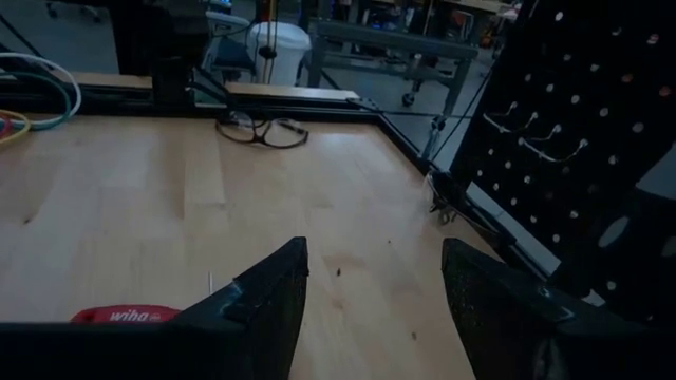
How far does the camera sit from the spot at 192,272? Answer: 30.5 centimeters
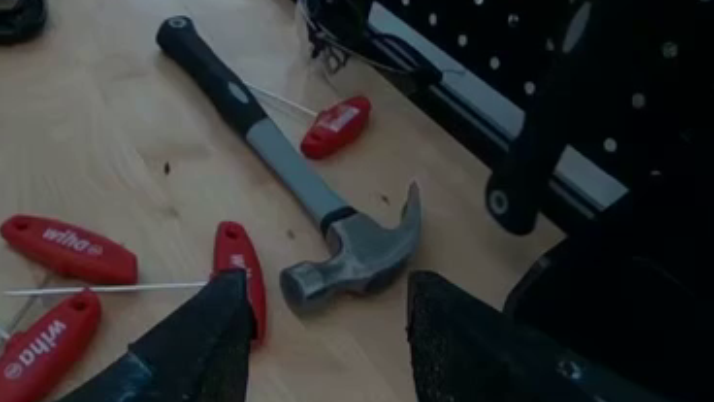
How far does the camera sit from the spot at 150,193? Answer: 36.3 centimeters
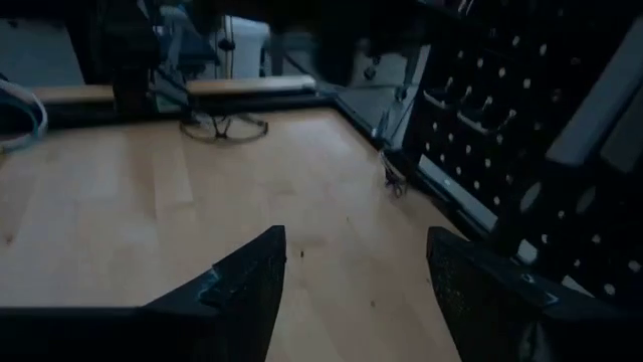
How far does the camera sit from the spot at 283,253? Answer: 9.8 centimeters
